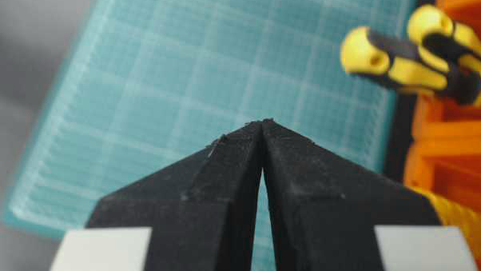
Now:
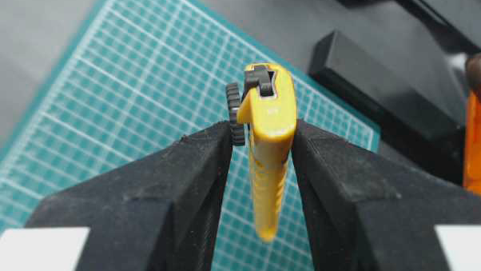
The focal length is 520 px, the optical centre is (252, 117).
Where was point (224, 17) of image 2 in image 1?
out of view
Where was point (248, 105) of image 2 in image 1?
moved
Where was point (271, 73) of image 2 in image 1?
moved
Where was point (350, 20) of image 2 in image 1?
out of view
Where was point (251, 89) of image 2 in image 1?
moved
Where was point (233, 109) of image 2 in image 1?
moved
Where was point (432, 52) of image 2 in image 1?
out of view
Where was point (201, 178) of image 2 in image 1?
on the gripper
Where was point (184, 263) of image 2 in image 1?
on the gripper
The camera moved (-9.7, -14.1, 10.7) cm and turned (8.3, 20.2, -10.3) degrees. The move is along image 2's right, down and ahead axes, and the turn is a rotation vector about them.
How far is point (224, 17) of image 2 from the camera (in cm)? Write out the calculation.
Match in image 1: out of view, so can't triangulate
Depth by eye ≈ 43.4 cm
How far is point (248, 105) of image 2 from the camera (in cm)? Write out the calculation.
Match in image 1: it moved, so can't triangulate
Depth by eye ≈ 13.9 cm
